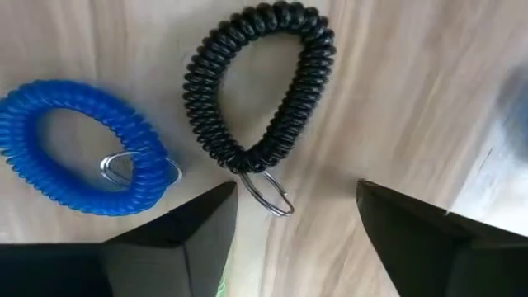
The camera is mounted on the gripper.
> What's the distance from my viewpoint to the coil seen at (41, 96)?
About 0.089 metres from the camera.
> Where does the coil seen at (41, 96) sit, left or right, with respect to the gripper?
The coil seen at (41, 96)? left.
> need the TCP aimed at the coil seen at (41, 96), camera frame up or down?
Go up to aim at the coil seen at (41, 96).
